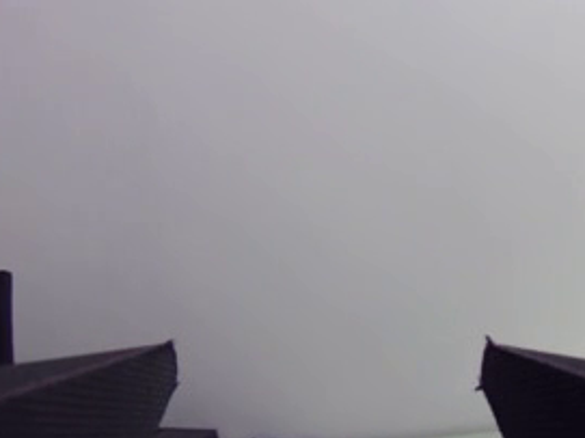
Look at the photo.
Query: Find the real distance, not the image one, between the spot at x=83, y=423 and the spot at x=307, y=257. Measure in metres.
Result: My estimate is 0.812 m.
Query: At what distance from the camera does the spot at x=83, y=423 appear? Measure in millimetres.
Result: That's 73 mm.
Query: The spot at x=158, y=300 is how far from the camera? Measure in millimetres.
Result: Its depth is about 977 mm.
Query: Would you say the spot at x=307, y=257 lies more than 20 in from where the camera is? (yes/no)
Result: yes
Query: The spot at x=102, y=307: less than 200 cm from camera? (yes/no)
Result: yes
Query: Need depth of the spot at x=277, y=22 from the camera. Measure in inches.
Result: Approximately 34.9 in.
